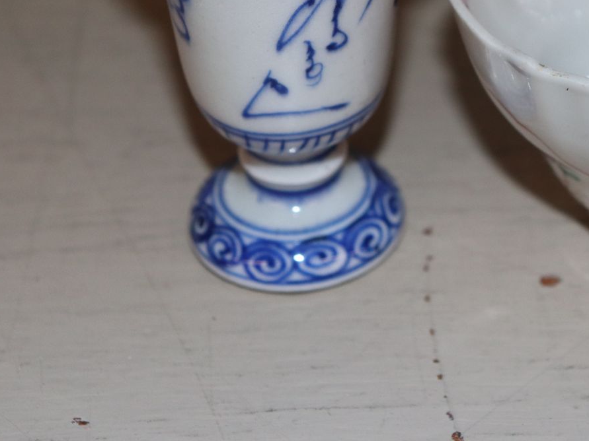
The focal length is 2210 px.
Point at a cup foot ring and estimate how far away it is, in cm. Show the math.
Position in the image: (297, 228)
Edges: (190, 236), (401, 221)
Span in pixels = sqrt((401 - 190)^2 + (236 - 221)^2) = 212 px
True span ≈ 3.5 cm
Distance = focal length * true span / span in pixels = 2210 * 3.5 / 212 = 36.5 cm
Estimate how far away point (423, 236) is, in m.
0.373
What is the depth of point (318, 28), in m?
0.338
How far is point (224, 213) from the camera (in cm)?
36.9
